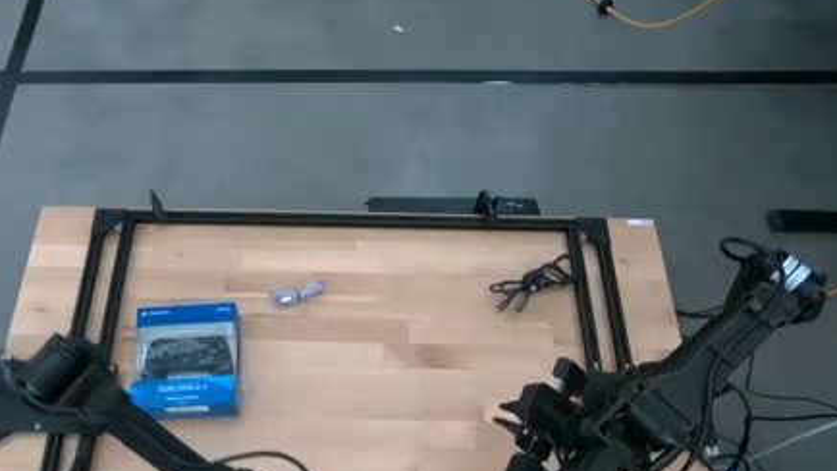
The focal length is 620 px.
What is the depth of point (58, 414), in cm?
65.6
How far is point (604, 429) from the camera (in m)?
0.688
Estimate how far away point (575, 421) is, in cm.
75.1
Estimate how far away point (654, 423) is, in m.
0.647
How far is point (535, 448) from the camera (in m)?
0.790
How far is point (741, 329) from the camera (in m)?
0.662
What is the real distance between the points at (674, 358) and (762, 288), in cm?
20.5
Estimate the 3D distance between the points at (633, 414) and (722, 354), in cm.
11.6
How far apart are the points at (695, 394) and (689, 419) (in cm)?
2.9
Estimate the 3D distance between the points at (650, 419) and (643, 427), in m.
0.012
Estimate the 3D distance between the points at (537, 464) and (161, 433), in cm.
46.0
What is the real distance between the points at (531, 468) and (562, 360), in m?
0.151
